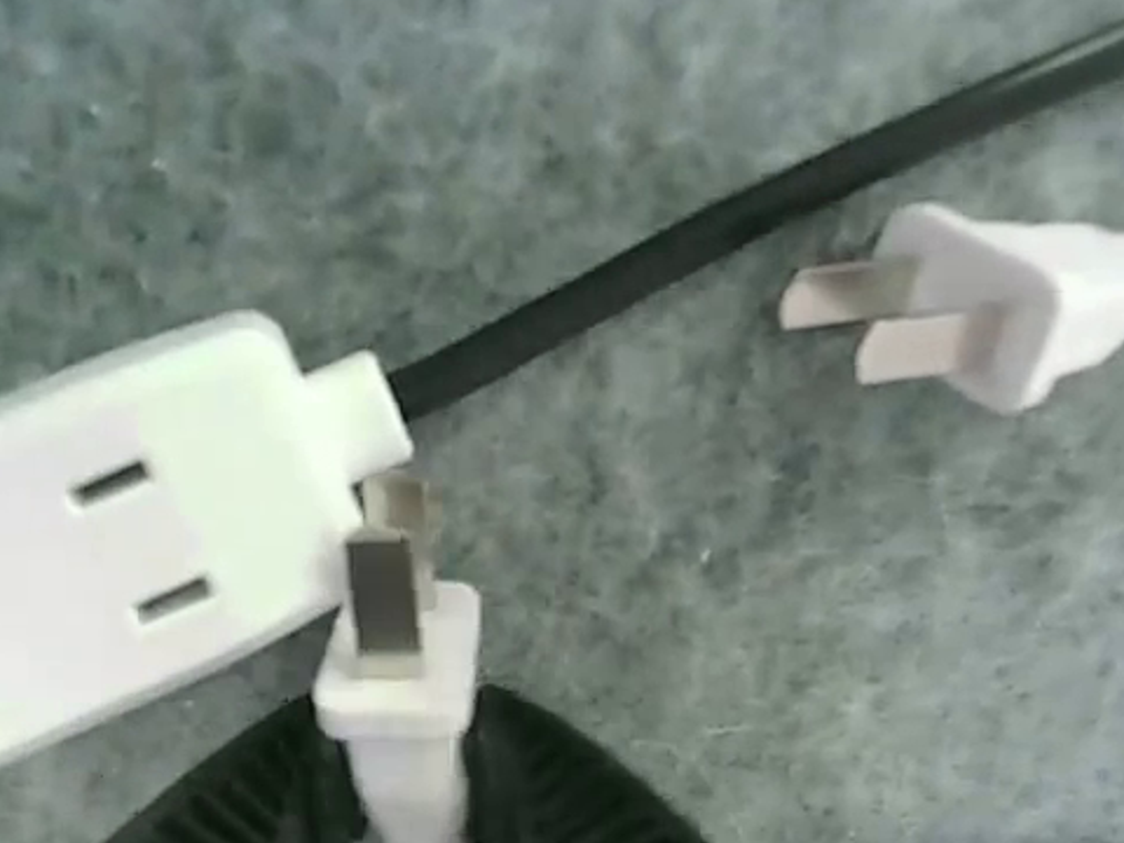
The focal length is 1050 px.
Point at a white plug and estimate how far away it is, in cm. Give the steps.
Pixel: (1003, 310)
Opposite edges: (975, 399), (990, 224)
Span in pixels = sqrt((990 - 975)^2 + (399 - 224)^2) = 176 px
Real span: about 1.7 cm
Depth = focal length * real span / span in pixels = 1050 * 1.7 / 176 = 10.1 cm
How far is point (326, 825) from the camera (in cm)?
11.5
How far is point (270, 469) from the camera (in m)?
0.099
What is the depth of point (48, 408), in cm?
9.4
